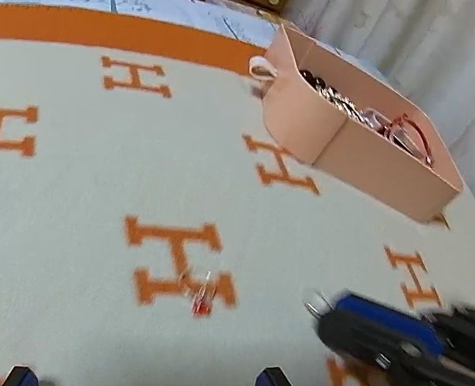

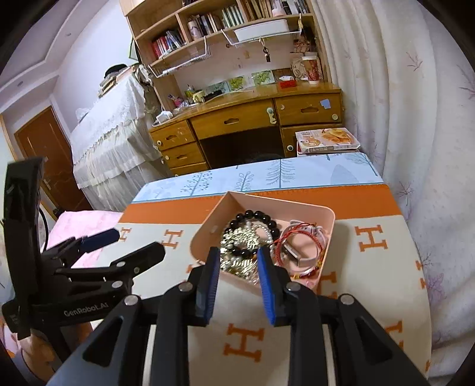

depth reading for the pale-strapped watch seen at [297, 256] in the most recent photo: 20.7 cm
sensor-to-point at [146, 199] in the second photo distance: 48.4 cm
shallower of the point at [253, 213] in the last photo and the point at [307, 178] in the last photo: the point at [253, 213] in the last photo
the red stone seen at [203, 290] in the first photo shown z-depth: 16.1 cm
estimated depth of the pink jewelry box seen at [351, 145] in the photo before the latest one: 25.6 cm
